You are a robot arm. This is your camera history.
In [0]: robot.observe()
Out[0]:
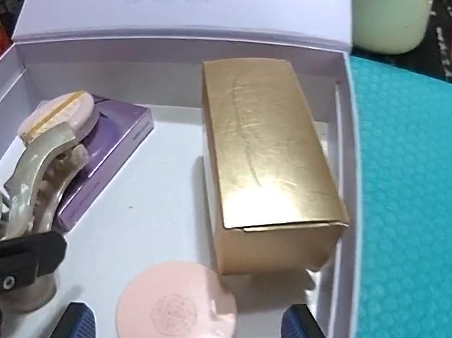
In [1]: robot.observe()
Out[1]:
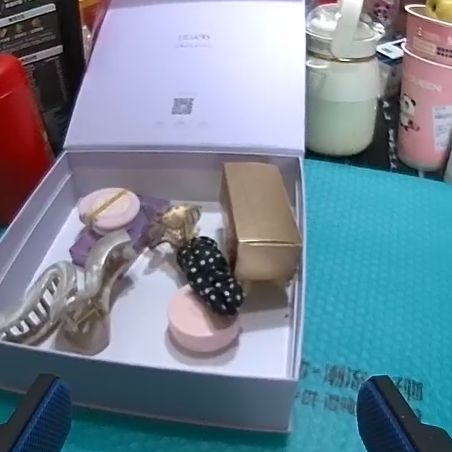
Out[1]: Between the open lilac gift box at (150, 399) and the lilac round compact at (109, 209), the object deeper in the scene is the lilac round compact.
